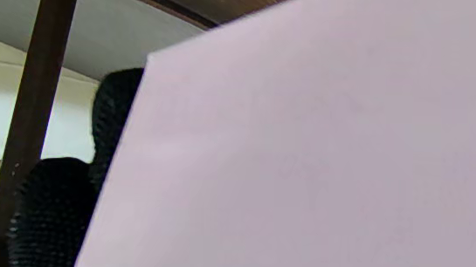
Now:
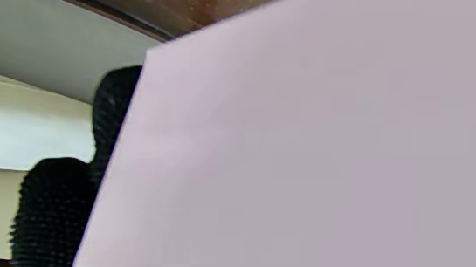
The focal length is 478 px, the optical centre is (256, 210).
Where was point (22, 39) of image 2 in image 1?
[109, 42]
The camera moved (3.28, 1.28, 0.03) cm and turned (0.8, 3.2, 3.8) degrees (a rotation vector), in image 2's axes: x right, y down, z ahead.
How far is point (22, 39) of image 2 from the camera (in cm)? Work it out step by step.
Same point in image 1: (109, 42)
Lens distortion: small
Without the rotation = (109, 42) rotated by (-0.8, -3.2, -3.8) degrees = (69, 57)
Disparity in x = 69 − 22 = 47 px
Pixels from centre = 69 − 256 = -187 px
Depth = (focal length × move right − pixels from centre × move ahead) / disparity = (478 × 3.28 − (-187) × 0.03) / 47 = (1567.84 − (-5.61)) / 47 = 1573.45 / 47 = 33.5 cm
